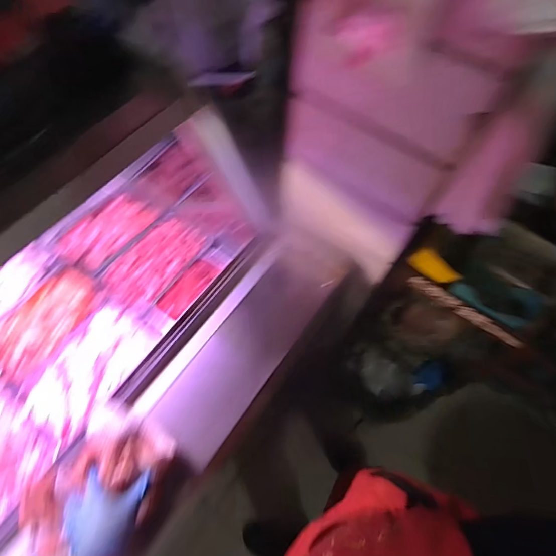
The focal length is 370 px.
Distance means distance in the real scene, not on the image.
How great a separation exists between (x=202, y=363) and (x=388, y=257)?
1.433 feet

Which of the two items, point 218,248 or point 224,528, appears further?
point 224,528

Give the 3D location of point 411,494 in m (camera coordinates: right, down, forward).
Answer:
(0.211, 0.342, 0.584)

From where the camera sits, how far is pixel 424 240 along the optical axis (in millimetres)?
800

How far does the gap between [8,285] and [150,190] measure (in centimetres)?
50.1

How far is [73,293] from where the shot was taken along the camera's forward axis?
3.314 ft

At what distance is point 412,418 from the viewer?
157.3cm

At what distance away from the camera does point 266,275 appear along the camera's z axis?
83.2cm

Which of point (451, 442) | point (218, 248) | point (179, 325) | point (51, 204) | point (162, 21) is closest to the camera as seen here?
point (51, 204)

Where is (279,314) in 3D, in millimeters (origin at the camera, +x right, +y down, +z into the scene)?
(4, 81, 821)

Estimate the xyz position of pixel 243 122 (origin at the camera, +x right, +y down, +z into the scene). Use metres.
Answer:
(-0.163, -0.727, 1.721)

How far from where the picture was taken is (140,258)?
1.102 m

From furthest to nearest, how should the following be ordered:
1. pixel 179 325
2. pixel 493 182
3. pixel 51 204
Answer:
pixel 179 325 → pixel 51 204 → pixel 493 182

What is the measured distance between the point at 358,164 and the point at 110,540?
0.681m

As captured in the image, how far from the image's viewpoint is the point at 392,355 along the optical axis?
44.91 inches

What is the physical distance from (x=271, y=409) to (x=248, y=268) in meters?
0.795

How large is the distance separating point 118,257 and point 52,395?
16.38 inches

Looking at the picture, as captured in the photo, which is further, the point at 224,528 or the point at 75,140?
the point at 224,528

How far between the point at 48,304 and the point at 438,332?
1.058m

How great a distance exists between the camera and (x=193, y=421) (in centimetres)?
68.2

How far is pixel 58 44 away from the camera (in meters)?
0.515

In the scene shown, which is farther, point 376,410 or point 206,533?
point 376,410

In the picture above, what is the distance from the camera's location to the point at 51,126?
54.6 cm
